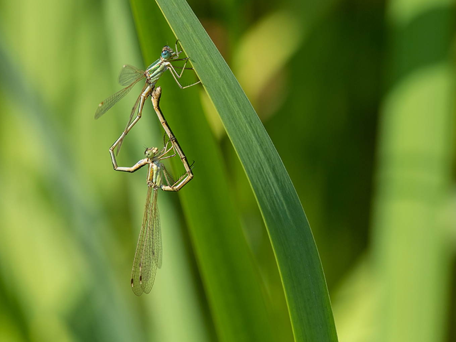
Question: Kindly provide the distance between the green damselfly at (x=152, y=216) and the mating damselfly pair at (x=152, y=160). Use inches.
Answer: 0.4 inches

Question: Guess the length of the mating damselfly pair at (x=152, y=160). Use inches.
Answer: 1.8 inches

